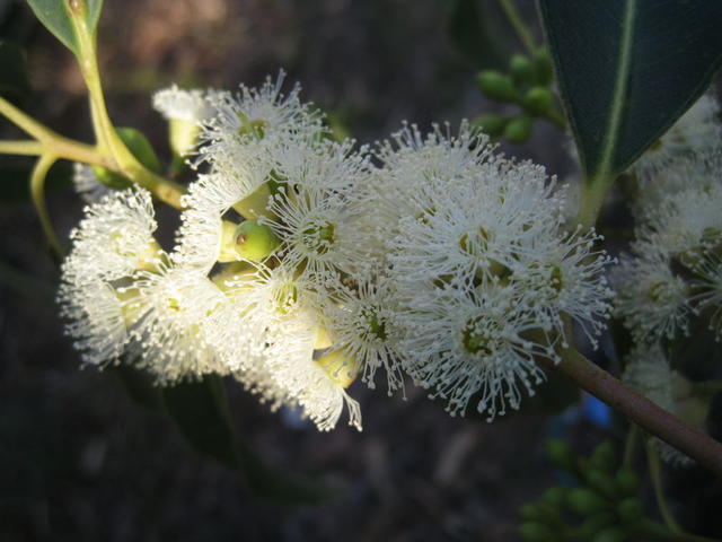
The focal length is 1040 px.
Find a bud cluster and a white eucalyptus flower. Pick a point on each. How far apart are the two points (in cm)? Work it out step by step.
Bud cluster: pixel (518, 94), depth ≈ 21.8 cm
White eucalyptus flower: pixel (473, 350), depth ≈ 16.2 cm
Difference in the image plane ≈ 5.2 cm
Depth difference = 21.8 - 16.2 = 5.6 cm
Straight-line distance = sqrt(difference in the image plane^2 + depth difference^2) = sqrt(5.2^2 + 5.6^2) = 7.6 cm
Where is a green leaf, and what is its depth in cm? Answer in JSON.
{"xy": [227, 445], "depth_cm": 21.2}
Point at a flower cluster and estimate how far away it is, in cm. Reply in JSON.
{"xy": [335, 265], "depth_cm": 16.9}
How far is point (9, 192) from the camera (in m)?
0.24
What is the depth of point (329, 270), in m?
0.17
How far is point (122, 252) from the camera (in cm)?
17.4
